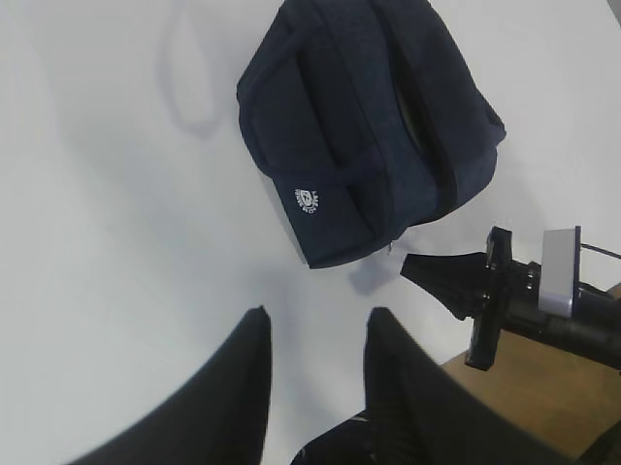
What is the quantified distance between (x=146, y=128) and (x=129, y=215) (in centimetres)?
8.7

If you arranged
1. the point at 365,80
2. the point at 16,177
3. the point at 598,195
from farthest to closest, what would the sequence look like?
the point at 598,195
the point at 16,177
the point at 365,80

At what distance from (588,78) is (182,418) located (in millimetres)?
745

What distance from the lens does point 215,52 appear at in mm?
505

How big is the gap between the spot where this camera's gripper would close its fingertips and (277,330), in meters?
0.389

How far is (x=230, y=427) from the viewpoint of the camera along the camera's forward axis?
71 mm

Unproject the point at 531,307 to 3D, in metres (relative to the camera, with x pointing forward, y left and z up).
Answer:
(0.338, -0.155, -0.064)

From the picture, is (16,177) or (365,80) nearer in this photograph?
(365,80)

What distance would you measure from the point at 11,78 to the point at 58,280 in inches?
7.37

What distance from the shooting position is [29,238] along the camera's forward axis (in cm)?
42.8

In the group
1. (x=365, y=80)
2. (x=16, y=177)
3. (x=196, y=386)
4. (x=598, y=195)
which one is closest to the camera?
(x=196, y=386)

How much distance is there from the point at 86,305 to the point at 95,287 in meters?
0.018

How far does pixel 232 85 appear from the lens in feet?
1.666

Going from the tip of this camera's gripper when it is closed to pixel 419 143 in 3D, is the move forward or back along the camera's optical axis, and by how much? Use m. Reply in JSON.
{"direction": "forward", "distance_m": 0.211}

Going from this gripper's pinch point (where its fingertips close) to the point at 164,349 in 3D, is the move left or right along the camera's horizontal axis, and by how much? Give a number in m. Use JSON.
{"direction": "left", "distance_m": 0.140}

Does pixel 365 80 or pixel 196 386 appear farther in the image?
pixel 365 80

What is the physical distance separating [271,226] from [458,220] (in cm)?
23.2

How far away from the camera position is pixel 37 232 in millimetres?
430

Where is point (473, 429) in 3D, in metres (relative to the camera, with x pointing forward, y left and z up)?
(0.069, -0.023, -0.031)

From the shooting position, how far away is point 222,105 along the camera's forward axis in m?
0.502

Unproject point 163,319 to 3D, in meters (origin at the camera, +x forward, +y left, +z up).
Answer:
(0.458, 0.140, -0.098)

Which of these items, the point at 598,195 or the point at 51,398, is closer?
the point at 51,398

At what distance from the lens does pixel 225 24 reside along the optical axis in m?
0.513

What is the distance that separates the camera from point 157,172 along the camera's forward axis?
0.471m

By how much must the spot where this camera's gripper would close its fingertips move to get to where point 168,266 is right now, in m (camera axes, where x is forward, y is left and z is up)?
(0.347, 0.141, -0.017)

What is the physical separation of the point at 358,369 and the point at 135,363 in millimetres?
229

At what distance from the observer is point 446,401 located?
7.7cm
